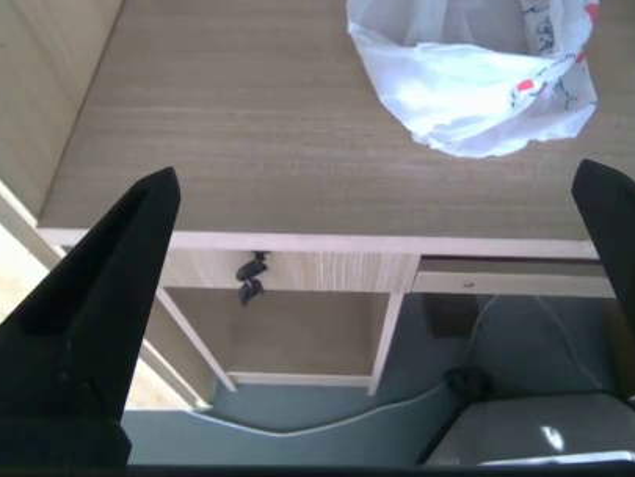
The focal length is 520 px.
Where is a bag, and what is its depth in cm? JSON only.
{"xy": [471, 14], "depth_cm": 55.4}
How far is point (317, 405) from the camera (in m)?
1.033
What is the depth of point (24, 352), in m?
0.078
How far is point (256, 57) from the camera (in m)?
0.529
